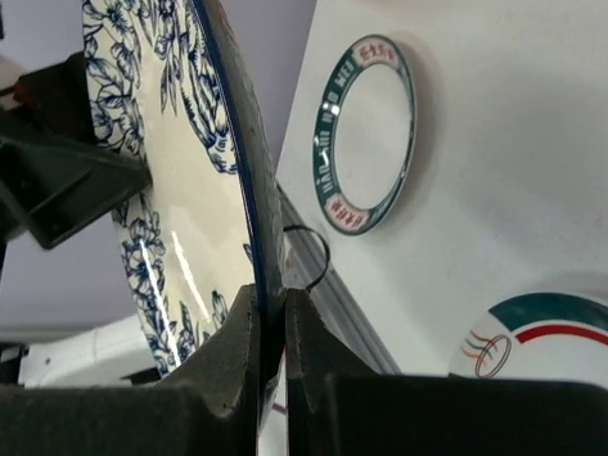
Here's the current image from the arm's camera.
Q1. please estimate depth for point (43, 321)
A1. The depth is 830 mm.

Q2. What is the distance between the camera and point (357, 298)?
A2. The depth is 532 mm.

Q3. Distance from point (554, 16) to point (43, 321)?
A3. Straight line: 838 mm.

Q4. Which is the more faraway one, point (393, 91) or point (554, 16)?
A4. Point (393, 91) is deeper.

